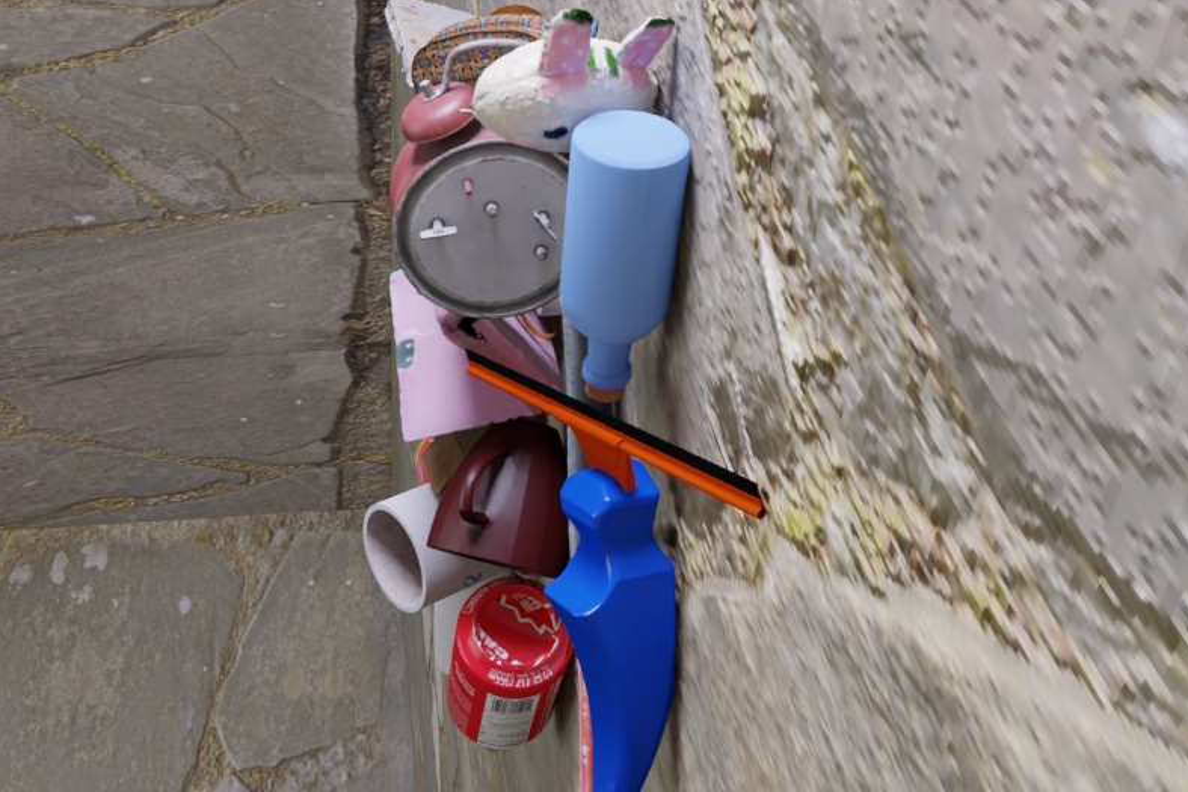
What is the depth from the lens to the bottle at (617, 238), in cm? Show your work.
Edges: (633, 111), (610, 399)
Actual span across the view ≈ 12.2 cm
Span in the image = √((633 - 610)² + (399 - 111)²) = 289 px
Focal length ≈ 1390 px
Depth = focal length × actual span / span in the image = 1390 × 12.2 / 289 = 58.7 cm
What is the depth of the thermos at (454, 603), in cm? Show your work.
Edges: (447, 437), (445, 675)
Actual span across the view ≈ 19.9 cm
Span in the image = √((447 - 445)² + (675 - 437)²) = 238 px
Depth = focal length × actual span / span in the image = 1390 × 19.9 / 238 = 116.2 cm
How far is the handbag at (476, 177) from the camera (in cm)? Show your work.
Edges: (504, 9), (484, 319)
Actual span across the view ≈ 18.2 cm
Span in the image = √((504 - 484)² + (319 - 9)²) = 311 px
Depth = focal length × actual span / span in the image = 1390 × 18.2 / 311 = 81.3 cm
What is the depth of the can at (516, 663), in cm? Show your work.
Edges: (506, 578), (506, 749)
Actual span across the view ≈ 11.2 cm
Span in the image = 749 - 578 = 171 px
Depth = focal length × actual span / span in the image = 1390 × 11.2 / 171 = 91.0 cm
